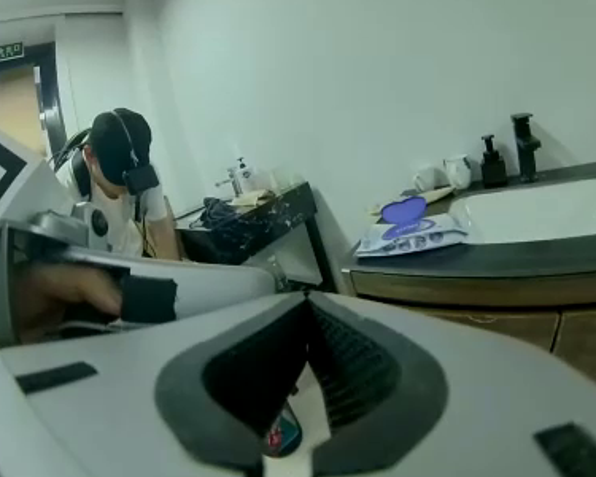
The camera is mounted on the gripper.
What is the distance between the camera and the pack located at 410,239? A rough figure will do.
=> approximately 44 cm
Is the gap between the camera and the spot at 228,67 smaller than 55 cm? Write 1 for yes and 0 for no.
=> 0
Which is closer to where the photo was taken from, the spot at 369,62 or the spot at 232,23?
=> the spot at 369,62
